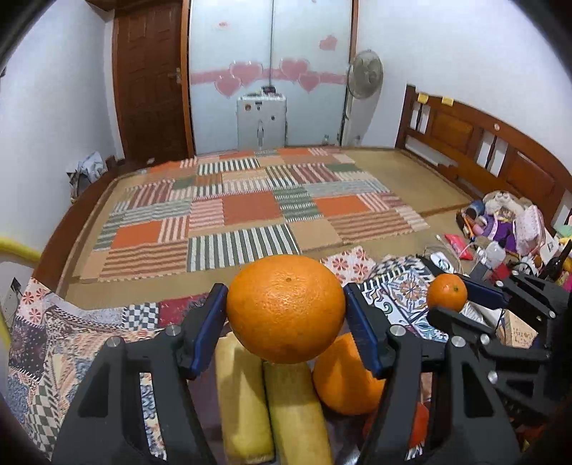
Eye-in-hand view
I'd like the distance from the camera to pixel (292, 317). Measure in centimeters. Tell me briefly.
The picture puts pixel (292, 317) at a depth of 8.8 centimetres.
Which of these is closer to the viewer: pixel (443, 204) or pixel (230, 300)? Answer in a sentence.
Of pixel (443, 204) and pixel (230, 300), the one in front from the camera's view is pixel (230, 300).
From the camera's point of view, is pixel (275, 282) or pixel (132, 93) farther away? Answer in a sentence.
Measured from the camera, the farther of pixel (132, 93) and pixel (275, 282) is pixel (132, 93).
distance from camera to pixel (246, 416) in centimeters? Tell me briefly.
The scene depth at pixel (246, 416) is 10.5 centimetres.
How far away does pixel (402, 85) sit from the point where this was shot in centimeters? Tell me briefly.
The camera is separated from pixel (402, 85) by 120.9 centimetres.
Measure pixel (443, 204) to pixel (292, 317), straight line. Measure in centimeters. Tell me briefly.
The 3D distance between pixel (443, 204) and pixel (292, 317) comes to 103.7 centimetres.
